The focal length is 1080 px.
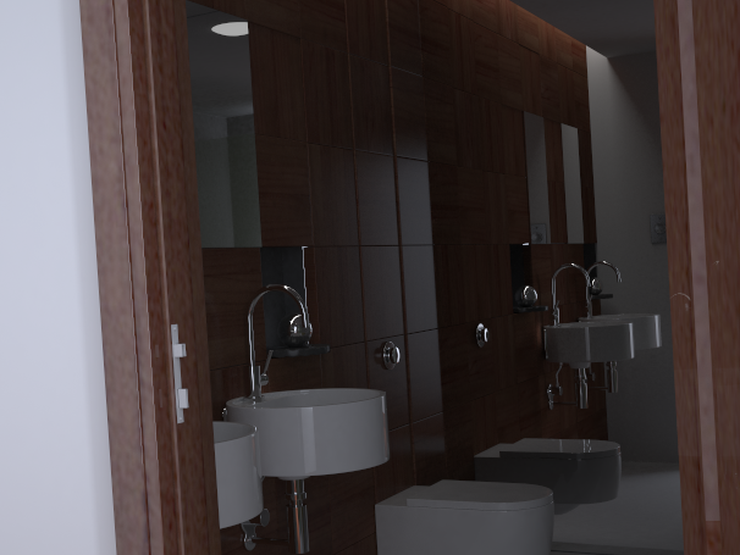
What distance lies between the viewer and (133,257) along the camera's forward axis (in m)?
1.45

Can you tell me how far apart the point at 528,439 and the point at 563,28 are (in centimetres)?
148

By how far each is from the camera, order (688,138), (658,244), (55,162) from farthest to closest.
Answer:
(658,244), (55,162), (688,138)

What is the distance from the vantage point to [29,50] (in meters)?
1.58

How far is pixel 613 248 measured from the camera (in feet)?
12.7

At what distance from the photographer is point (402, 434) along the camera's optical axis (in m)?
3.81

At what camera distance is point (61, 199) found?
157cm

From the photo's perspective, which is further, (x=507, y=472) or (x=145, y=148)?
(x=507, y=472)

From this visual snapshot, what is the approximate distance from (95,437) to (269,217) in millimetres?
1591

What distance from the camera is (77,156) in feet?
5.08

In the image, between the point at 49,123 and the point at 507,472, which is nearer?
the point at 49,123

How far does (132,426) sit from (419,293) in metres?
2.60

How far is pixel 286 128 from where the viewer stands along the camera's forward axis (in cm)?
320

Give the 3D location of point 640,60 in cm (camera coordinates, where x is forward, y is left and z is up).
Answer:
(380, -92, 74)

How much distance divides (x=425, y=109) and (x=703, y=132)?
317 centimetres

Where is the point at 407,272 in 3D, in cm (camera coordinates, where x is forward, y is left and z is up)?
(391, -13, 2)

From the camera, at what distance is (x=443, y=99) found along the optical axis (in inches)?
162

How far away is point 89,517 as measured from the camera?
1.56m

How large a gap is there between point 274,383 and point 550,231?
53.7 inches

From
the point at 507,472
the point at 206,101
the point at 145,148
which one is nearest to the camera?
the point at 145,148

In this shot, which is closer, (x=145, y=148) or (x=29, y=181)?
(x=145, y=148)

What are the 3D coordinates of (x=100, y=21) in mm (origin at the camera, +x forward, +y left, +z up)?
(1458, 366, 349)

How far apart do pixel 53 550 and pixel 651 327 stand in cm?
265
